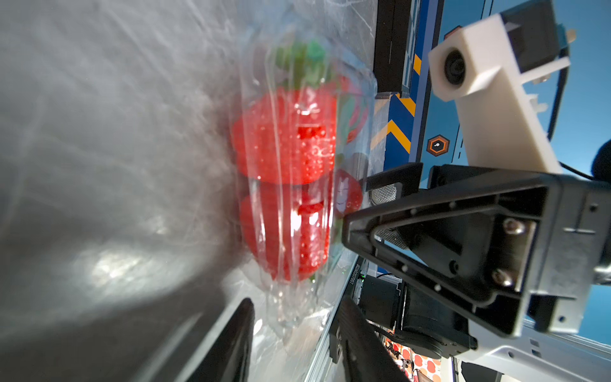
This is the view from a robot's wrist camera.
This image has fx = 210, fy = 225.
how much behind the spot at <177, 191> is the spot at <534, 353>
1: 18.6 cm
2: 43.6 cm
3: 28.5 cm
1: 18.6 cm
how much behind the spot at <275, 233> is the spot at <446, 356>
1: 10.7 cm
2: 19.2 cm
2: 19.2 cm
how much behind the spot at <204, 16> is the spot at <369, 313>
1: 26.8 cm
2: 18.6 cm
1: 26.8 cm
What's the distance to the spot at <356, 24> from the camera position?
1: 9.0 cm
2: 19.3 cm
2: 19.3 cm
